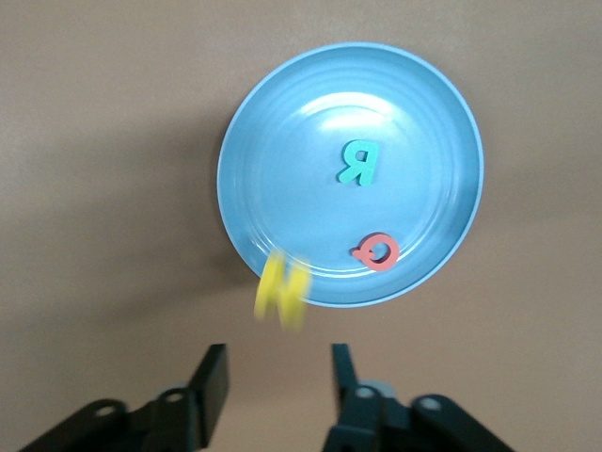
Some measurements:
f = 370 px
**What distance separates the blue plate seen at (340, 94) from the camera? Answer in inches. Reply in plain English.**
In this image, the depth of the blue plate seen at (340, 94) is roughly 10.4 inches.

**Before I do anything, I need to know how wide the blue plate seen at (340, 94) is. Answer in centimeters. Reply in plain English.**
Edge to edge, the blue plate seen at (340, 94) spans 19.4 centimeters.

